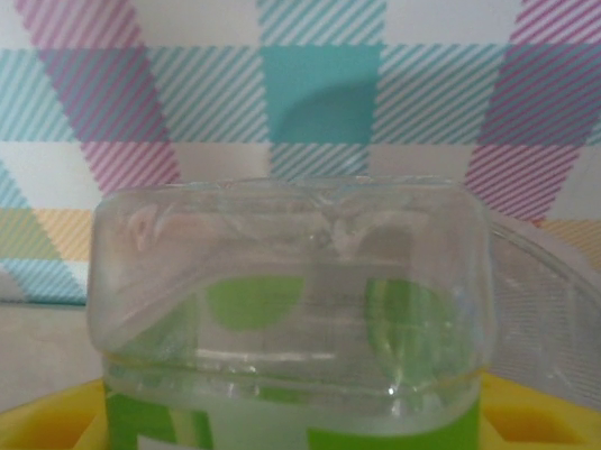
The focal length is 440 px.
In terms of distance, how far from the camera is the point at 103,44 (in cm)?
32.1

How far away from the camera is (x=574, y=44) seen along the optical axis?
0.313 m

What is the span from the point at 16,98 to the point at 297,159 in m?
0.244

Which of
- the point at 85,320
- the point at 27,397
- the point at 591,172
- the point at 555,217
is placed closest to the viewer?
the point at 591,172

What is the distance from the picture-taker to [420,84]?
33.9 centimetres

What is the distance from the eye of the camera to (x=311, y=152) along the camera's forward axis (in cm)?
38.8

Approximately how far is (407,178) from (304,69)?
0.403ft

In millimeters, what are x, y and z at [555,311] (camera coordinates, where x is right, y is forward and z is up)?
(145, 256, -49)

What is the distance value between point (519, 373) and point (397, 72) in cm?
22.2

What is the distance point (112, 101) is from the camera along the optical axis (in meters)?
0.357

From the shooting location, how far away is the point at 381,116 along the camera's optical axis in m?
0.360

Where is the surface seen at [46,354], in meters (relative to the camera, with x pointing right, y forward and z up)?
(-0.308, 0.520, -0.157)

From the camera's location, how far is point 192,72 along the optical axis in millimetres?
336

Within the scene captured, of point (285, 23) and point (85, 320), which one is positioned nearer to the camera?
point (285, 23)

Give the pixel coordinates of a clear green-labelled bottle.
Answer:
(289, 286)

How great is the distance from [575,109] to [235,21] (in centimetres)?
27.0

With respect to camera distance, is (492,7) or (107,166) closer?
(492,7)

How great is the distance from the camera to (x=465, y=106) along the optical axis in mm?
351
